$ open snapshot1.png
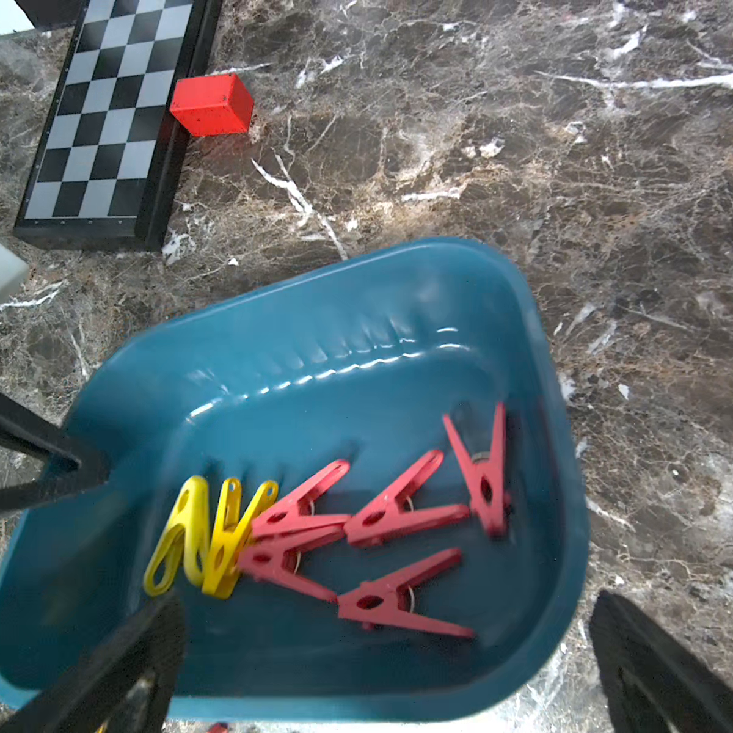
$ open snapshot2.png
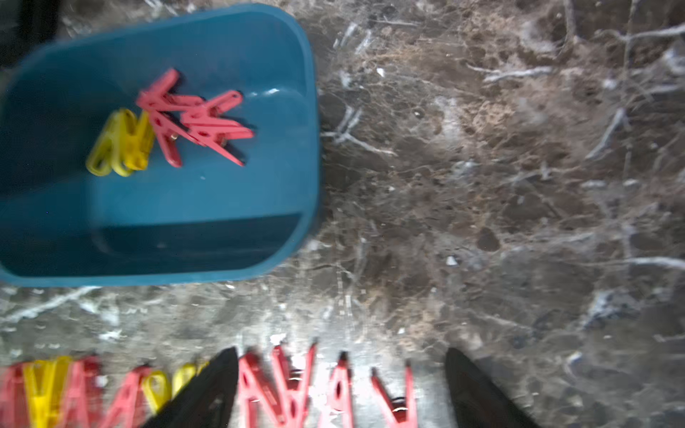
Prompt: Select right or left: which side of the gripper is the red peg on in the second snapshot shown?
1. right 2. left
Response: 2

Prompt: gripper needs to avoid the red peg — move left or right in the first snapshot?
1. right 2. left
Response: 2

